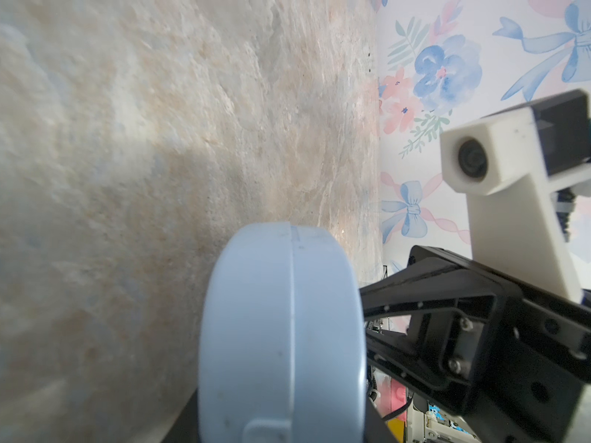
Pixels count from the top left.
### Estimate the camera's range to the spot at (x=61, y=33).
6.7 cm.

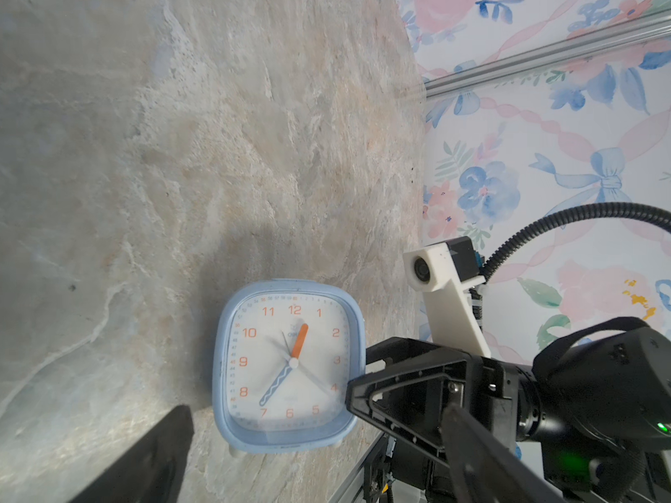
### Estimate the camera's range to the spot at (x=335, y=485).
32.9 cm.

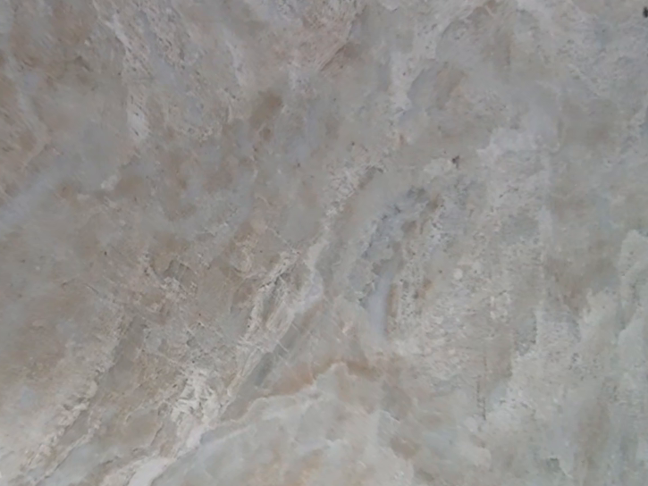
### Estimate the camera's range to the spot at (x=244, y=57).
22.0 cm.

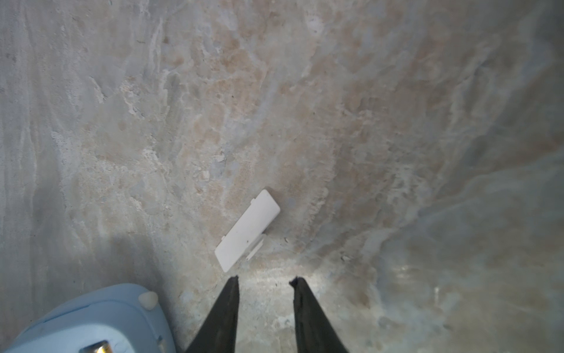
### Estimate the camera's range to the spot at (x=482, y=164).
8.5 cm.

